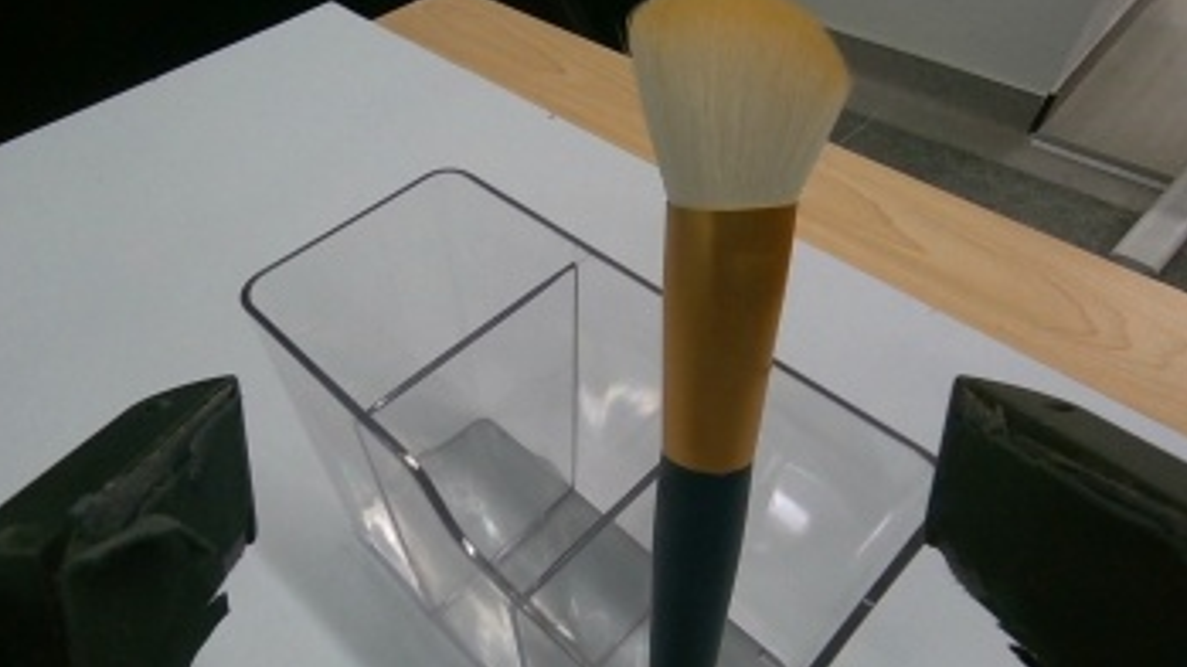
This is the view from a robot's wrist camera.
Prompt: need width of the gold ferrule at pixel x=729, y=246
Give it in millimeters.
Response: 17

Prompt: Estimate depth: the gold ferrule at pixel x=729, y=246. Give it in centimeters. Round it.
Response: 11

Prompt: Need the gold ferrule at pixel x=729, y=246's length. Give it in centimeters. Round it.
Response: 4

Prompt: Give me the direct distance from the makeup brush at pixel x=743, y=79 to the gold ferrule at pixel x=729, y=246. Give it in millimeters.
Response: 25

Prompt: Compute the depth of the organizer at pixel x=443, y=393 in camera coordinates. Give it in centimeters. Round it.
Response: 15

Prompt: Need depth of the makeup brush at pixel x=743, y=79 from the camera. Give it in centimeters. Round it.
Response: 10

